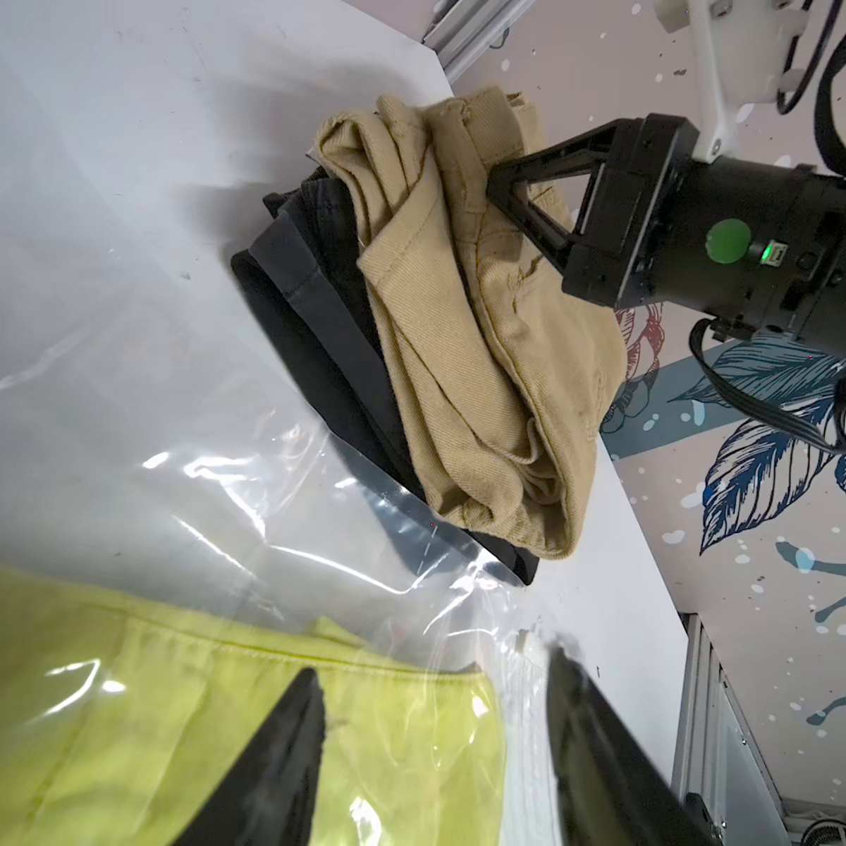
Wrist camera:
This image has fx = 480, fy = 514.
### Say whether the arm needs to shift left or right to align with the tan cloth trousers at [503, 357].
Pretty sure it's right.

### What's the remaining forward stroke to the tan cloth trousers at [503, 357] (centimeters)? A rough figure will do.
It's 18 centimeters.

